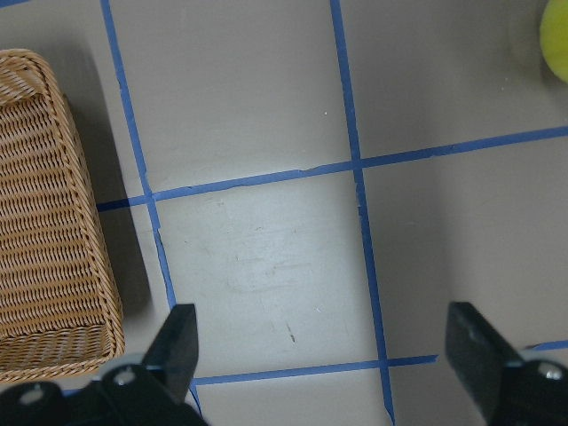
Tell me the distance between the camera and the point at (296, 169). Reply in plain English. The depth is 450 mm.
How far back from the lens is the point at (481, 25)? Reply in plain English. Its depth is about 406 mm.
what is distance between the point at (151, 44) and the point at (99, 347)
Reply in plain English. About 332 mm, straight-line.
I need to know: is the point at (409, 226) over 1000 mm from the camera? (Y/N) N
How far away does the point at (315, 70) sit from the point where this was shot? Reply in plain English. Estimated at 429 mm.
